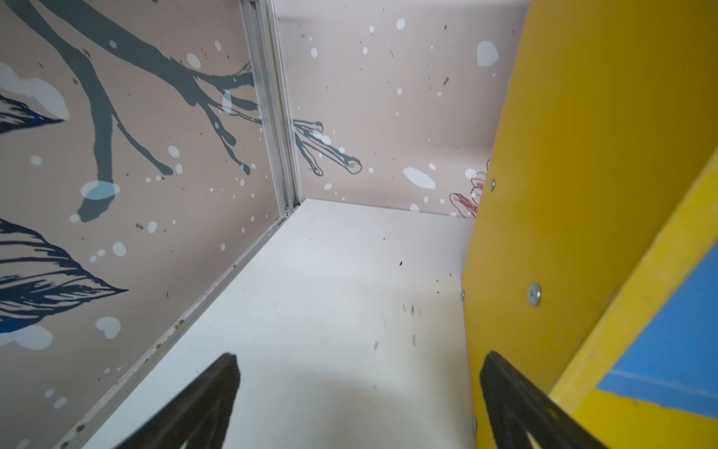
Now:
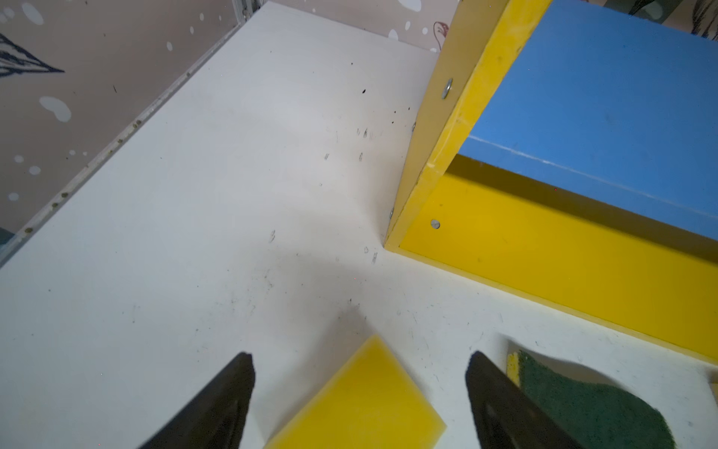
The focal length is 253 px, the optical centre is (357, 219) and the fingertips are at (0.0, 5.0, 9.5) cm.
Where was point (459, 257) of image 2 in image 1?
out of view
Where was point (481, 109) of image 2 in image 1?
[625, 346]
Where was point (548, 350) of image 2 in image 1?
out of view
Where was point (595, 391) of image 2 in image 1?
out of view
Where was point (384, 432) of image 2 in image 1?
out of view
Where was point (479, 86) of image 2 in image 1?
[619, 324]
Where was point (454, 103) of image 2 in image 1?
[581, 336]
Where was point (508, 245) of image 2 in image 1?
out of view
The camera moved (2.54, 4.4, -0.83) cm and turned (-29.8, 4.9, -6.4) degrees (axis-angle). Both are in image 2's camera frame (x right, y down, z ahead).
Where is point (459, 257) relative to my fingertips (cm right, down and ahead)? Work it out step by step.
Match in image 1: out of view, so can't triangulate
Depth by eye: about 23.9 cm
Right of the camera: about 9.6 cm
Down from the camera: about 3.4 cm
Offset = (right, down, depth) - fingertips = (9.6, 3.4, 23.9) - (0.0, 5.0, 9.5) = (9.6, -1.6, 14.4) cm
Between the fingers? no
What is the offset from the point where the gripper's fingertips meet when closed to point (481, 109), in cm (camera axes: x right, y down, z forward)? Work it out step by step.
Match in image 1: (625, 346)
Lens distortion: small, but non-square pixels can throw off triangulation
Depth by eye: about 11.0 cm
Right of the camera: about 5.4 cm
Down from the camera: about -4.5 cm
Offset = (right, down, depth) - fingertips = (5.4, -4.5, 11.0) - (0.0, 5.0, 9.5) = (5.4, -9.5, 1.5) cm
Between the fingers? no
